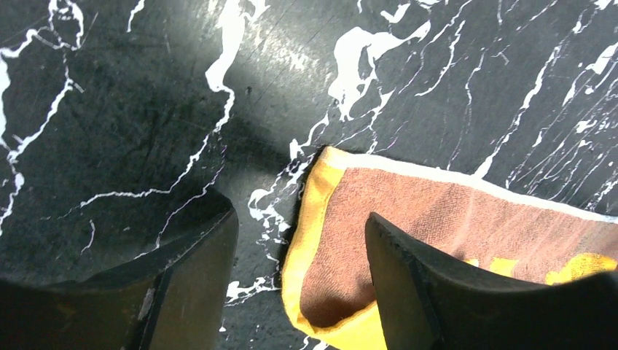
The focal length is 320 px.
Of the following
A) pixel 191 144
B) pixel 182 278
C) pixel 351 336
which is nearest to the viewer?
pixel 182 278

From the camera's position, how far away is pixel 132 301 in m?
0.062

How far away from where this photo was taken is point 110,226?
12.9 centimetres

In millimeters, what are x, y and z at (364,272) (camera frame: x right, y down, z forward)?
(39, 60, 201)

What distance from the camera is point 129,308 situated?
0.061m

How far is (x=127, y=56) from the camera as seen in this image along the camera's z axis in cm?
10.5

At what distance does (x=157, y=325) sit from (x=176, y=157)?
7.2 centimetres

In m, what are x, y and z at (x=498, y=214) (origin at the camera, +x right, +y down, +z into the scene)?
(0.148, 0.028, 0.236)

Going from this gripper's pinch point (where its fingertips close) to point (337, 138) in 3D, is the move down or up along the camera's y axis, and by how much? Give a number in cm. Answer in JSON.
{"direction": "up", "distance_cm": 3.8}

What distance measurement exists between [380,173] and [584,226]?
27.4 cm

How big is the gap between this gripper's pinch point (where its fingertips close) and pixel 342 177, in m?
0.031

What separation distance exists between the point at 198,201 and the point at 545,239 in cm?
30.2

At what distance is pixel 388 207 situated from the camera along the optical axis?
0.608 feet

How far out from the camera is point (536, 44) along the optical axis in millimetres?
175

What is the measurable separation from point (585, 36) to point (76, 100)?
0.875 feet

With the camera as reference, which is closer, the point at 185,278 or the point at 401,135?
the point at 185,278

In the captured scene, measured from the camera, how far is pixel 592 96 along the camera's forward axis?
0.717 feet

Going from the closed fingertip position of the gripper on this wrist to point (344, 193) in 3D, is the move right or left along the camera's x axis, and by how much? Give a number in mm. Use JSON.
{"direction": "right", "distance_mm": 23}

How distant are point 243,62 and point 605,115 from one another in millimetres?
277

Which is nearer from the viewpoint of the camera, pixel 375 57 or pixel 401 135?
pixel 375 57

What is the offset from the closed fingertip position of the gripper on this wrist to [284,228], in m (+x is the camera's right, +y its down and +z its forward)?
(-0.008, 0.008, 0.016)

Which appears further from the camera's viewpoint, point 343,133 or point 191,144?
point 343,133

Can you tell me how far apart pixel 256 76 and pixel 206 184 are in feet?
0.165

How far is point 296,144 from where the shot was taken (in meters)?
0.145

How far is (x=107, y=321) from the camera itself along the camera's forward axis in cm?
5.5

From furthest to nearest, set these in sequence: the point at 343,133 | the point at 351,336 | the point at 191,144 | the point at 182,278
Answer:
the point at 351,336 → the point at 343,133 → the point at 191,144 → the point at 182,278

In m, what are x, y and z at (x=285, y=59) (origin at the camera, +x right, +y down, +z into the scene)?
(-0.007, -0.047, 0.126)
